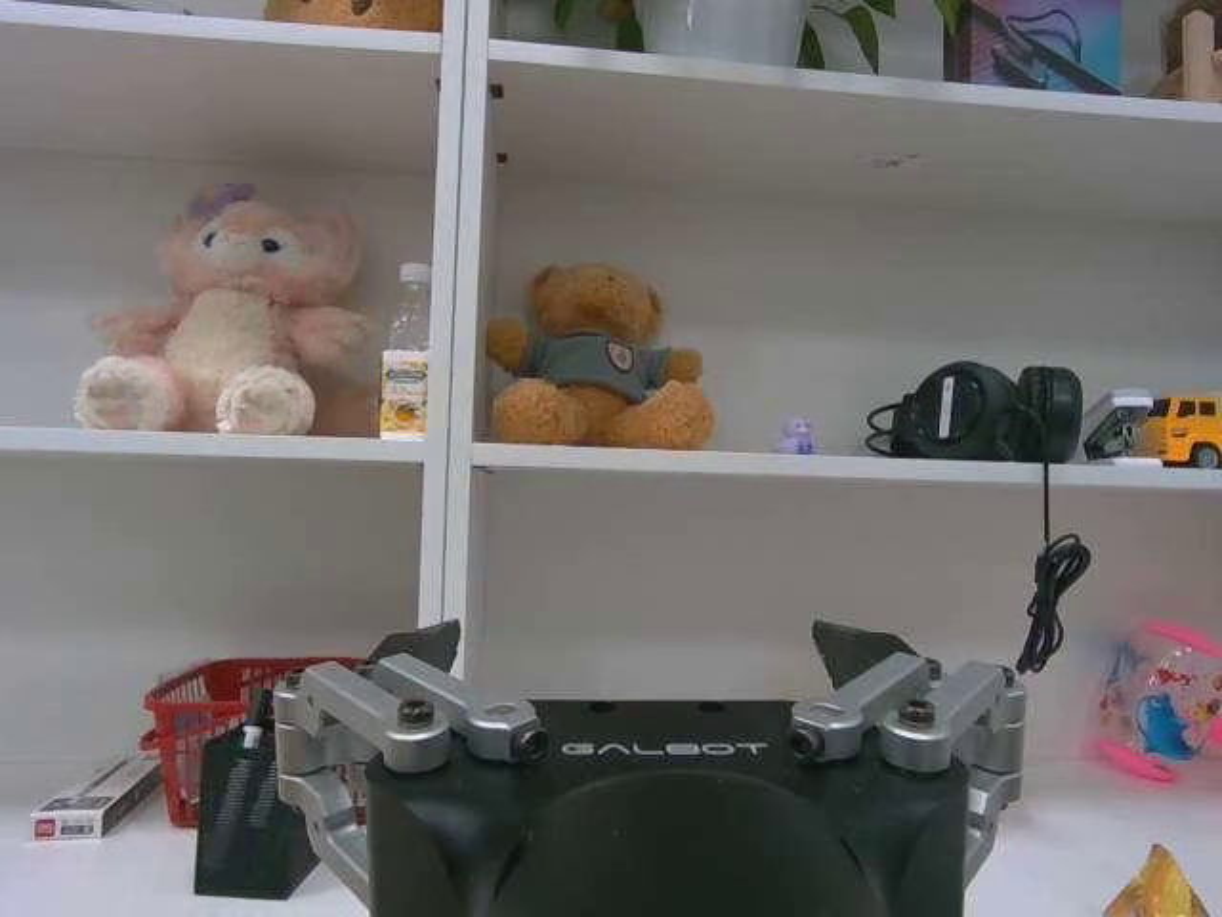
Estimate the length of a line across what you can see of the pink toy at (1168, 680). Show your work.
True span ≈ 17.4 cm
Opposite edges: (1134, 772), (1188, 629)
Span in the image = √((1188 - 1134)² + (772 - 629)²) = 153 px
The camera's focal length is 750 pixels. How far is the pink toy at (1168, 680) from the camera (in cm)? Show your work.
Depth = focal length × true span / span in the image = 750 × 17.4 / 153 = 85.3 cm
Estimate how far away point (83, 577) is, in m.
0.81
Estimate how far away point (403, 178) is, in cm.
85.7
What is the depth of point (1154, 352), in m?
0.93
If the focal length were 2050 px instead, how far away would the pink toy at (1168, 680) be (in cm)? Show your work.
Depth = focal length × true span / span in the image = 2050 × 17.4 / 153 = 233.1 cm
